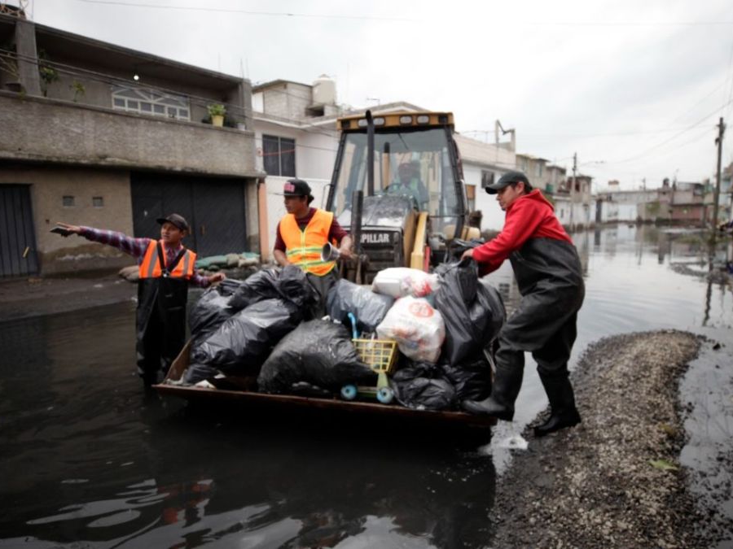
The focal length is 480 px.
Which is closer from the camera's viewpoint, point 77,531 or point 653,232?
point 77,531

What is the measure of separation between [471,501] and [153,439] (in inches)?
86.3

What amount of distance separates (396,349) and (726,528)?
192 cm

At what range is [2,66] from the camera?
1016 centimetres

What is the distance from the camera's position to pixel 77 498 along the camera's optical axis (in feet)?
8.88

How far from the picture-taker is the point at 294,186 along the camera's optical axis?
389cm

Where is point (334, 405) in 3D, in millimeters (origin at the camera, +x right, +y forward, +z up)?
(-194, 2916, -791)

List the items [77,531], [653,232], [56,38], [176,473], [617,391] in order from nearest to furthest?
[77,531] → [176,473] → [617,391] → [56,38] → [653,232]

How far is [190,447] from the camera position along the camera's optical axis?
327cm

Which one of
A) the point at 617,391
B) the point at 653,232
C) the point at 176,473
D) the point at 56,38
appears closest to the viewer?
the point at 176,473

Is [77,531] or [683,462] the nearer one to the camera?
[77,531]

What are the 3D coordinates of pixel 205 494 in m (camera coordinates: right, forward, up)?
(-0.92, 2.76, -1.26)

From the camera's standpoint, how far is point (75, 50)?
38.2ft

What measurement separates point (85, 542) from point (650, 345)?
212 inches

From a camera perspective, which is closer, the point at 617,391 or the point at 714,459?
the point at 714,459

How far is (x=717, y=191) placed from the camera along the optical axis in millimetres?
24307

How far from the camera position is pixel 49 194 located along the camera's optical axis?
394 inches

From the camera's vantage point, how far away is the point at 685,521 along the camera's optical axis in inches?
94.8

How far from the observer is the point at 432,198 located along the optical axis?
672 centimetres

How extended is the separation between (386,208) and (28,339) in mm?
4694

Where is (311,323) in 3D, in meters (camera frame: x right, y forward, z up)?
(-0.37, 3.26, -0.33)

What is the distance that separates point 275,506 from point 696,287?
9984 mm

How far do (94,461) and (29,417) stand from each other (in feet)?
3.44
